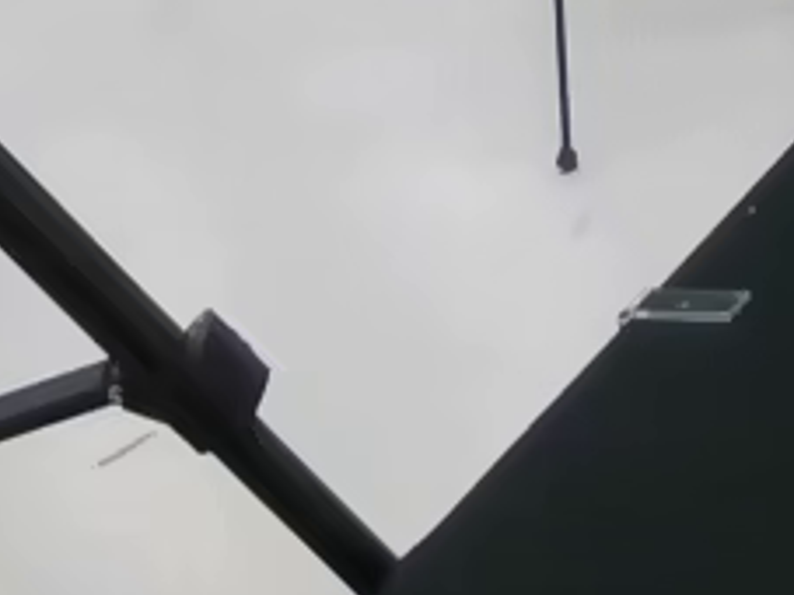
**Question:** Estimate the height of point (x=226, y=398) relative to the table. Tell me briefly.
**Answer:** Its height is 6.8cm.

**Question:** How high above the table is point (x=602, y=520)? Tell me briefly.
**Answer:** Its height is 0.0cm.

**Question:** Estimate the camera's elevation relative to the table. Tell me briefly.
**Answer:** It's 37.1cm up.

